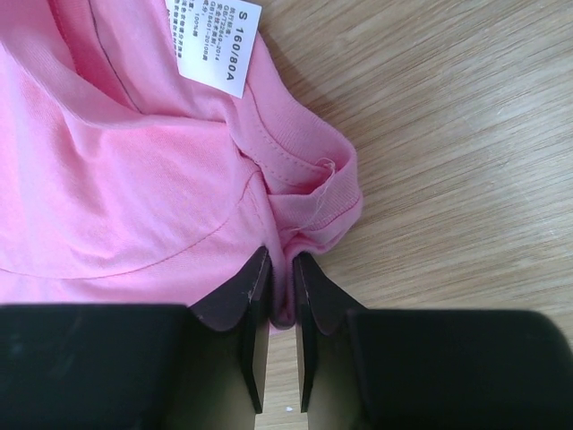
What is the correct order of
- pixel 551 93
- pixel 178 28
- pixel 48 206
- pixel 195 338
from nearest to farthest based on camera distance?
pixel 195 338 < pixel 551 93 < pixel 178 28 < pixel 48 206

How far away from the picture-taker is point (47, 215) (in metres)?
0.186

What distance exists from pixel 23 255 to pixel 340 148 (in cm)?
19.6

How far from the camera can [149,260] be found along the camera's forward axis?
178mm

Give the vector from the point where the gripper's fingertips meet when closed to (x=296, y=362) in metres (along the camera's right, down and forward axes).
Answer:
(0.007, 0.056, 0.025)

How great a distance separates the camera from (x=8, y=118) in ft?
0.577

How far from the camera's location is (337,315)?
0.077 m

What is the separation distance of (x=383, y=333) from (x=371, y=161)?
0.104 m

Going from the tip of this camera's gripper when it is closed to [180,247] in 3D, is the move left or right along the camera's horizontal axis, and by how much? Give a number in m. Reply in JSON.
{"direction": "left", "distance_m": 0.049}

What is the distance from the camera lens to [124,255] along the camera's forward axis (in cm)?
18.1

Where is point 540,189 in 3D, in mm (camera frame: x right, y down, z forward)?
(84, -8, 116)

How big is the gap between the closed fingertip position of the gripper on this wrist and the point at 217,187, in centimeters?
4.1

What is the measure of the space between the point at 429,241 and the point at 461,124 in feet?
0.145

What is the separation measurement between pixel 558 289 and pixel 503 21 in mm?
93

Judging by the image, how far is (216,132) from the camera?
0.143m

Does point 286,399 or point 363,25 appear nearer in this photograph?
point 363,25

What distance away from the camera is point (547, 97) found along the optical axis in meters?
0.107

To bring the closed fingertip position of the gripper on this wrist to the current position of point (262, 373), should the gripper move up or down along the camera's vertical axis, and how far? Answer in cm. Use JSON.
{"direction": "down", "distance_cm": 3.2}

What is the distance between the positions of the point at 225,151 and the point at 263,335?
0.249 ft

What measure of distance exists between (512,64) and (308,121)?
0.219ft

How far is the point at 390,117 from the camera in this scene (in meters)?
0.123

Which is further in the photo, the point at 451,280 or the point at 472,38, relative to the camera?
the point at 451,280

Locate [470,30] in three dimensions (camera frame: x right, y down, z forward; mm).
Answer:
(57, -57, 107)

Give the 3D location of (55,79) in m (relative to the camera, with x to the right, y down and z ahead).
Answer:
(-0.095, -0.056, 0.142)

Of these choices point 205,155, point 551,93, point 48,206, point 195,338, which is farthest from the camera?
point 48,206

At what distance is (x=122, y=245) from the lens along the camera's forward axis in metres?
0.180

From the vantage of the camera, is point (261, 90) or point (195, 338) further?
point (261, 90)
